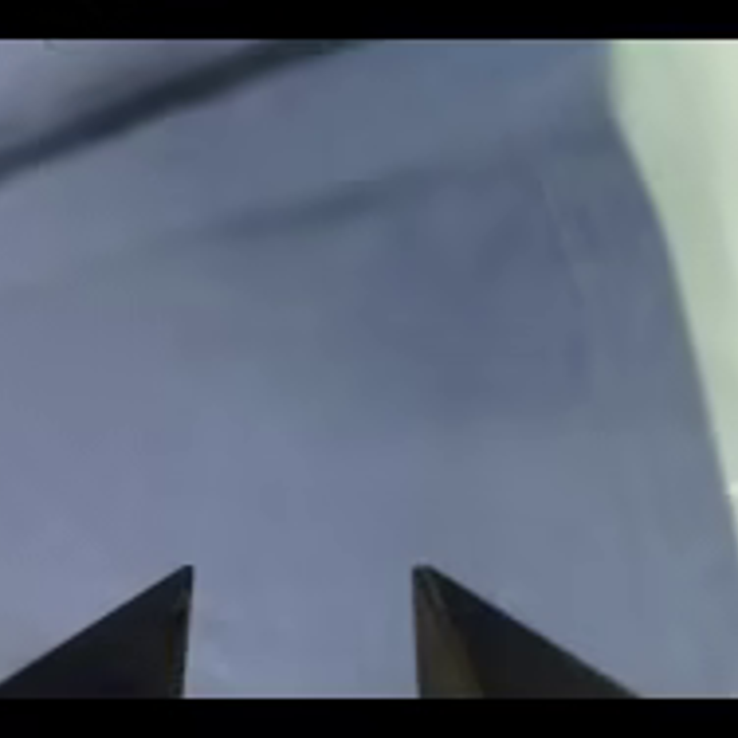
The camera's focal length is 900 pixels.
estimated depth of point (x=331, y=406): 0.251 m
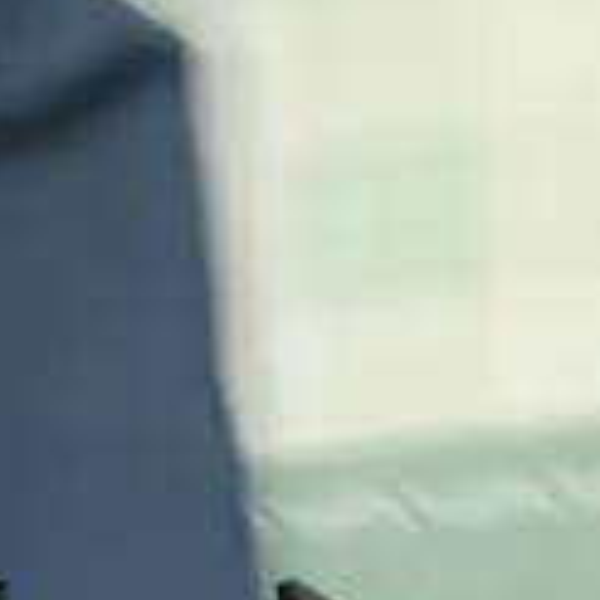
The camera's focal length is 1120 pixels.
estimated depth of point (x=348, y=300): 0.297 m
